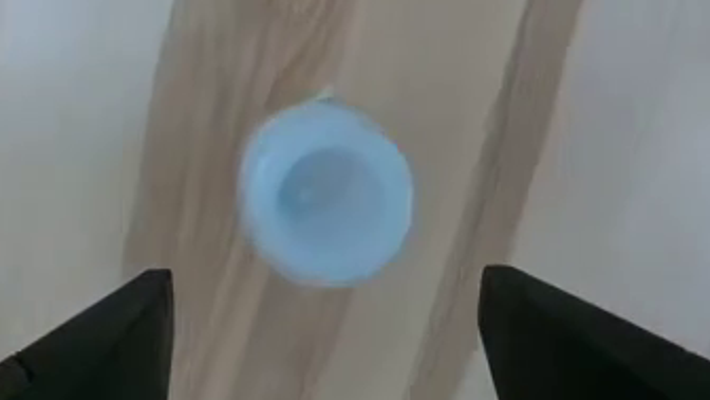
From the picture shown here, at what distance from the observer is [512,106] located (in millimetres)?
195

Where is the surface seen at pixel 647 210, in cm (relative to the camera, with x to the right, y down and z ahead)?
(8.3, 0.3, 20.8)

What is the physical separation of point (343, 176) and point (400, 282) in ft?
0.229

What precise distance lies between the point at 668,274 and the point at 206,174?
0.138m

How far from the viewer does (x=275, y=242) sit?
0.133 meters

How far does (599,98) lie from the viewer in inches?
7.84

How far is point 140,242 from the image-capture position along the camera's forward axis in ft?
0.605

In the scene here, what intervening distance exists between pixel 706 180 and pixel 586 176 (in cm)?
3.6

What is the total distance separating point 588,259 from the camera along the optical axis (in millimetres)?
208

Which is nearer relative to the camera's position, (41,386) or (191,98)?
(41,386)

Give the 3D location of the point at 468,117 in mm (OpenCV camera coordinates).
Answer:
(30, -23, 194)

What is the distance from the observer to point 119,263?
18.5 cm

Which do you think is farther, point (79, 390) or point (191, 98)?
point (191, 98)

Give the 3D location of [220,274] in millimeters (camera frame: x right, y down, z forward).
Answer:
(-38, 21, 190)

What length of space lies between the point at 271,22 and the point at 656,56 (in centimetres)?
10.7

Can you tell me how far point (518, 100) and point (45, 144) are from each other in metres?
0.130

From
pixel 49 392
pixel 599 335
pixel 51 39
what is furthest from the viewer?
pixel 51 39

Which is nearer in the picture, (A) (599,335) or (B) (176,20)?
(A) (599,335)

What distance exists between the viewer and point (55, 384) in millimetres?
65

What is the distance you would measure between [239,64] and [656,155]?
12.0 centimetres

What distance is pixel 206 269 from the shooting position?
18.9 centimetres

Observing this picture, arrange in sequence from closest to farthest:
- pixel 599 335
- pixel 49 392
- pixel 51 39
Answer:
1. pixel 49 392
2. pixel 599 335
3. pixel 51 39

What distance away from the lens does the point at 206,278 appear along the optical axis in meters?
0.190
